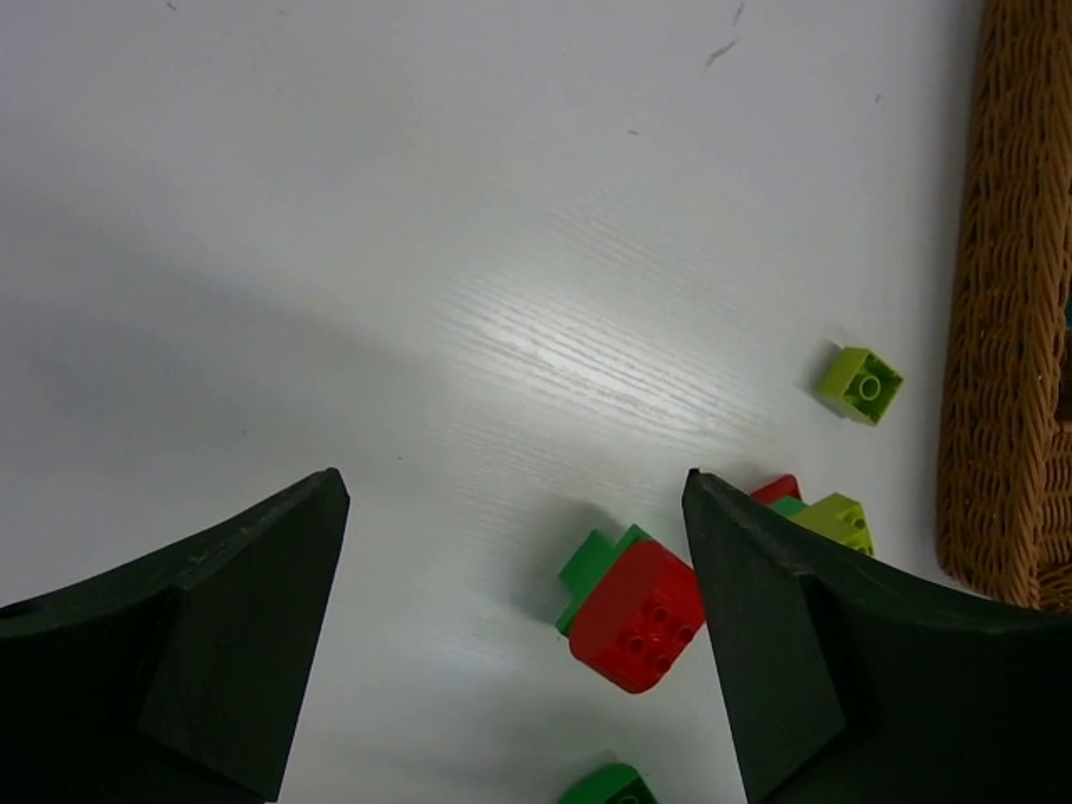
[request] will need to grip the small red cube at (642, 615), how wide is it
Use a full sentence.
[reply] The small red cube at (642, 615) has a width of 1.8 inches.
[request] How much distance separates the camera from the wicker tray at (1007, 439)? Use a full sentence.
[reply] Measured from the camera, the wicker tray at (1007, 439) is 14.0 inches away.
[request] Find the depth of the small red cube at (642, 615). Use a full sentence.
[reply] The small red cube at (642, 615) appears at a camera distance of 10.9 inches.
